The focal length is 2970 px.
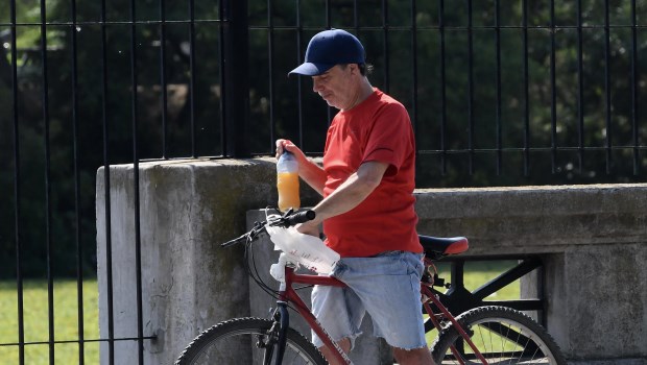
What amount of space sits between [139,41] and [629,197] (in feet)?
110

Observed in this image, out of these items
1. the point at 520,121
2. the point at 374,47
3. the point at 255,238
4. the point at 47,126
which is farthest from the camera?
the point at 520,121

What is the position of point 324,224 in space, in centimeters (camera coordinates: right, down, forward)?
(0, 17, 1184)

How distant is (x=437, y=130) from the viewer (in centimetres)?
5269

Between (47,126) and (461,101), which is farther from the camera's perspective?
(461,101)

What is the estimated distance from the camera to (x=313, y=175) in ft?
39.4

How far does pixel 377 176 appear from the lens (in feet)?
35.8

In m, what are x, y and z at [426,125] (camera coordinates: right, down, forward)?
(1.83, -1.01, 52.69)

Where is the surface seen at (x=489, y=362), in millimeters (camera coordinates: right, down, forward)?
(744, 804, 13250)

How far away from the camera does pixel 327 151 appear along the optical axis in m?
11.7

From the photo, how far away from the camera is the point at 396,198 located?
11437mm

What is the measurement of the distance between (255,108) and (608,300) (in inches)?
1325

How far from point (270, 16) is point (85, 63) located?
116ft

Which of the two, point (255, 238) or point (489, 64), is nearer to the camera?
point (255, 238)

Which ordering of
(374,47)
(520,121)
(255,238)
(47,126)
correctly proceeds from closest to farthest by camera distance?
(255,238), (47,126), (374,47), (520,121)

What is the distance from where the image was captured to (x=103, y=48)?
1387 cm

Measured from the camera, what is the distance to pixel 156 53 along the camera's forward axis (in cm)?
5125

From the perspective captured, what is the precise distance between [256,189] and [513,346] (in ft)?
4.78

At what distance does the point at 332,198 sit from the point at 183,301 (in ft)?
10.8

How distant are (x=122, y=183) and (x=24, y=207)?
3138 centimetres

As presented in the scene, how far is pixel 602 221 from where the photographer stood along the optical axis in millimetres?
15109

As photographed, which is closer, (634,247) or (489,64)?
(634,247)

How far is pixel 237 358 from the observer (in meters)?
13.8
